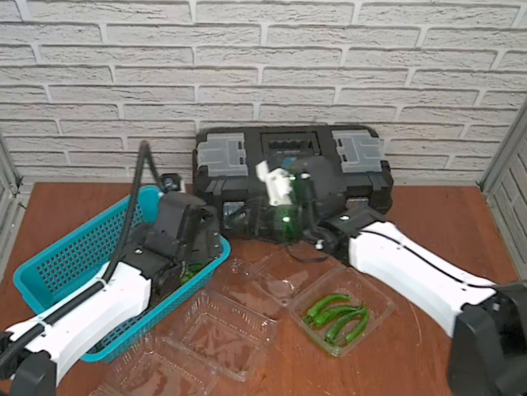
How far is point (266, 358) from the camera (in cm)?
94.7
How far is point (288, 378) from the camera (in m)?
0.921
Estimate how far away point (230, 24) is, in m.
0.963
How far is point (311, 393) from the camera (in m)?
0.906
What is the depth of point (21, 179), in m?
1.268
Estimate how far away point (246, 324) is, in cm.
96.1
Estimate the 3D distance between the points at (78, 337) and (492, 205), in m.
1.132
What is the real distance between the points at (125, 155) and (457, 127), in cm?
78.5
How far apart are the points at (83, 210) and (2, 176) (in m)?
0.229
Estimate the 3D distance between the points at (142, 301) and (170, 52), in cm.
59.8
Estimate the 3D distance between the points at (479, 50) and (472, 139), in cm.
23.5
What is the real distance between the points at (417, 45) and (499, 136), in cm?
34.5
